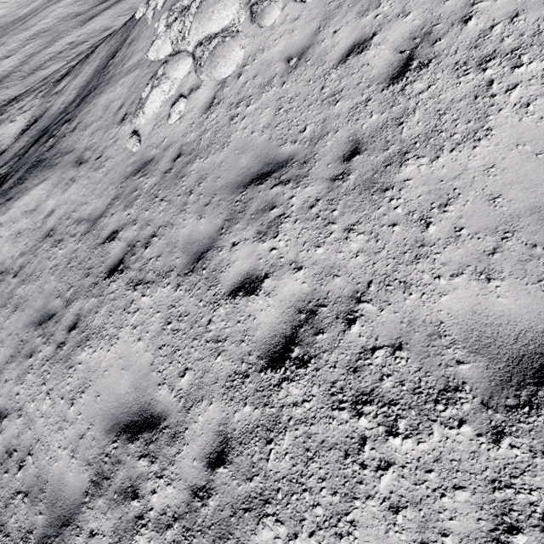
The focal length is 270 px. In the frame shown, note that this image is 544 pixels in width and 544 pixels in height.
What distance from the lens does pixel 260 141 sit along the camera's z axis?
491cm

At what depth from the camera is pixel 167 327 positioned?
4.17 metres

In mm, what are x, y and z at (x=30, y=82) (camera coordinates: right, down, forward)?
(-53566, -42081, 60250)

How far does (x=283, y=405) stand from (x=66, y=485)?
365 centimetres

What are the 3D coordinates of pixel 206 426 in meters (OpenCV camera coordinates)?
(-0.80, 1.87, 3.29)

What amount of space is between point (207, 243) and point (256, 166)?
1578 mm

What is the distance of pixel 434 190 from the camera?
306 cm

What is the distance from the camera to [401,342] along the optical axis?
105 inches

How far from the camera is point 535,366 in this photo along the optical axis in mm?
2188

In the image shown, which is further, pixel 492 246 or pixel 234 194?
pixel 234 194

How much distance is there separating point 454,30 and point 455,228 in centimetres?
290

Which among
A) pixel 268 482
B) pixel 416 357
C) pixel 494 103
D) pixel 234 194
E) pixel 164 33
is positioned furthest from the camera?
pixel 164 33

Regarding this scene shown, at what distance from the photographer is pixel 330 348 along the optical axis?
9.69 ft

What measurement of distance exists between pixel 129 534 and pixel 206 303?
2868 millimetres

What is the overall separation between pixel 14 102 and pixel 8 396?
4364 cm

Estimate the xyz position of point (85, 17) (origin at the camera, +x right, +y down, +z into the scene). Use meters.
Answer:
(-53.55, -73.06, 78.06)

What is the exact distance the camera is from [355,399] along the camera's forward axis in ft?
8.77

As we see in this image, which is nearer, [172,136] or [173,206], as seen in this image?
[173,206]

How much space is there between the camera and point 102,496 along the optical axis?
360 centimetres

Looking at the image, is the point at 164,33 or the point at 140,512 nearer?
the point at 140,512

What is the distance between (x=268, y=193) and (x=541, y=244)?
3231 mm

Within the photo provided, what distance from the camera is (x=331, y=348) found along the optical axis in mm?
2945

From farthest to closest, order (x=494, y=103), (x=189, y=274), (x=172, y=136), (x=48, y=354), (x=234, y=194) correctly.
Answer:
(x=172, y=136), (x=48, y=354), (x=234, y=194), (x=189, y=274), (x=494, y=103)
